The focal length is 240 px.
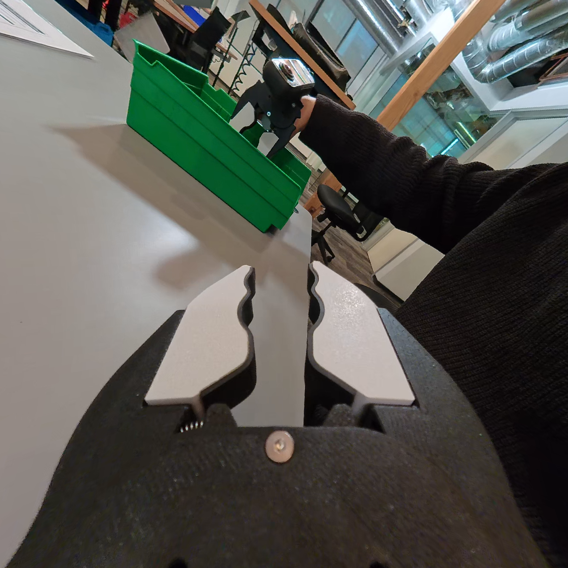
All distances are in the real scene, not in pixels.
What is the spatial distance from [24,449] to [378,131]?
0.539 m

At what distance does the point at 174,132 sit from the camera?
0.352m

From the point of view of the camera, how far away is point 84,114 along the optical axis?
31.3 centimetres

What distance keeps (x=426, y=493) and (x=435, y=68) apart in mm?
3145

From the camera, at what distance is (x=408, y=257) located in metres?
2.940

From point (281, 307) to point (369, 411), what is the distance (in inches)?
9.80

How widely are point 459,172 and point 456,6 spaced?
13.165 ft

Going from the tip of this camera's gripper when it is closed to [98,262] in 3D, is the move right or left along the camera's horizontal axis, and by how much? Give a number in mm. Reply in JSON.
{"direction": "left", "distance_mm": 149}

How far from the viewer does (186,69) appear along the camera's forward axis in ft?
1.342

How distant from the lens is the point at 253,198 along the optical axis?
0.382 m

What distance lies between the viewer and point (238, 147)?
34.3cm

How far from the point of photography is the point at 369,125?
413 millimetres

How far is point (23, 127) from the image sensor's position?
23.4 cm

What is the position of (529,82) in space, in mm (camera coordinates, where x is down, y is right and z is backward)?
(-2422, 2960, -2871)

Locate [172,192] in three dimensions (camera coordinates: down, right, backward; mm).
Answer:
(-125, -152, -324)

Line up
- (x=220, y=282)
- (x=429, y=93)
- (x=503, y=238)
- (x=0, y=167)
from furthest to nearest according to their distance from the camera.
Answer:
(x=429, y=93), (x=503, y=238), (x=0, y=167), (x=220, y=282)

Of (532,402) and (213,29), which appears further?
(213,29)

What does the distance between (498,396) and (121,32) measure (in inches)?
144.83

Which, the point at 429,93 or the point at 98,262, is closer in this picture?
the point at 98,262

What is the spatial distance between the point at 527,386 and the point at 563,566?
11.4 cm

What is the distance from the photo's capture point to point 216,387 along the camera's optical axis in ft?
0.214

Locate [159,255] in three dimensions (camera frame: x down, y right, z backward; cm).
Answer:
(-2.8, -12.4, -23.8)

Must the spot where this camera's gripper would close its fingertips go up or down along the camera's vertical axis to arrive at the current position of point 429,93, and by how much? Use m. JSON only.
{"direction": "up", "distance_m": 3.693}

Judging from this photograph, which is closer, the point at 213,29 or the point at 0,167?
the point at 0,167

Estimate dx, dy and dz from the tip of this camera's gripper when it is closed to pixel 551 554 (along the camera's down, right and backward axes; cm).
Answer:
(19.4, 18.4, -1.9)

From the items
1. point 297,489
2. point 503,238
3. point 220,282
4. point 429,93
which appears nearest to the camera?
point 297,489

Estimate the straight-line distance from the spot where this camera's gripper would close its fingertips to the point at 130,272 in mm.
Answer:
145
